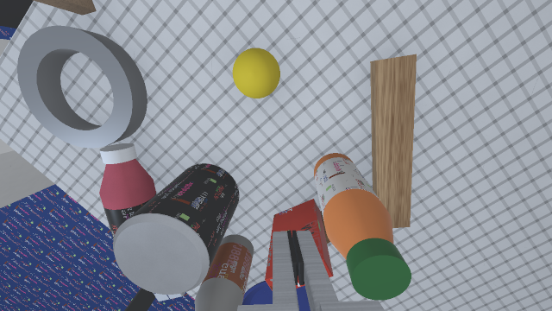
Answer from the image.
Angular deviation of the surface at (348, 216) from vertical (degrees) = 19
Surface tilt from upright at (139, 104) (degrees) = 0
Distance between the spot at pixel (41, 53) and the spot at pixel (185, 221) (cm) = 21.3
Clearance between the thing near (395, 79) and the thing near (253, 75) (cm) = 8.5
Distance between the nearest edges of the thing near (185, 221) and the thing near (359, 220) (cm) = 8.7
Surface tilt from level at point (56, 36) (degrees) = 0
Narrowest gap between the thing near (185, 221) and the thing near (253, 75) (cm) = 8.7
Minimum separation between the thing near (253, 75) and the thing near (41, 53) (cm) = 9.9
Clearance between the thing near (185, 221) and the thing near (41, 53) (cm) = 6.8
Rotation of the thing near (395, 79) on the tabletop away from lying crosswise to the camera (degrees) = 82
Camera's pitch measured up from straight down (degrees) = 19
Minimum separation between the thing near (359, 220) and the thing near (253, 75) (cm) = 8.6
